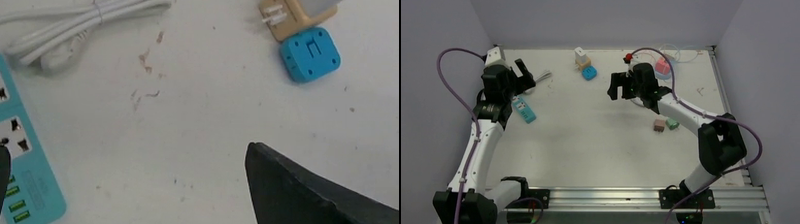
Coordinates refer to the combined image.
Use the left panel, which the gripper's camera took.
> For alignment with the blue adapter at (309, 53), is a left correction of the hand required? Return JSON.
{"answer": false}
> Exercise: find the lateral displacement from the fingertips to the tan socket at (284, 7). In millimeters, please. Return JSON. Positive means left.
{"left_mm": -162}
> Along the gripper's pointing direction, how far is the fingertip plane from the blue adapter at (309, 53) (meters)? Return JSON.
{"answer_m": 0.253}
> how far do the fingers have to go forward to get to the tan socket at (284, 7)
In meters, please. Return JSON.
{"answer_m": 0.285}
